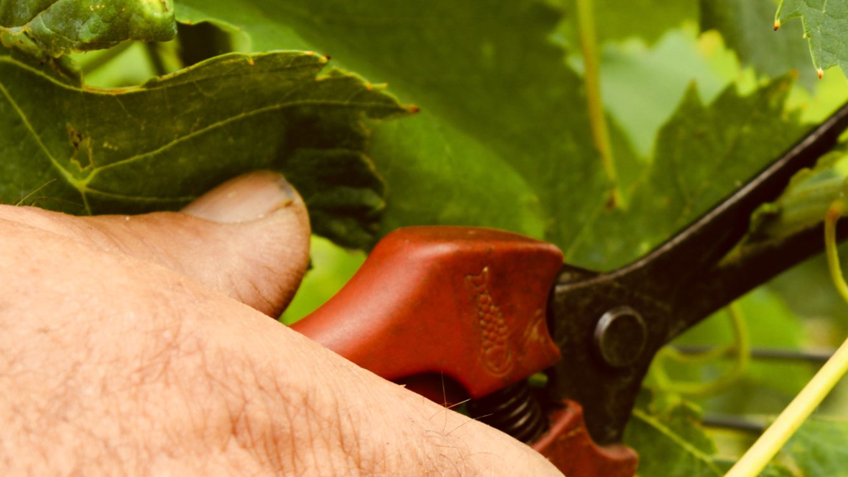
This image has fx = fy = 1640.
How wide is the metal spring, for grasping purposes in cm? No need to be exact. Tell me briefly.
1 centimetre wide.
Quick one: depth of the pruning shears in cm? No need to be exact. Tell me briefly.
It's about 29 centimetres away.
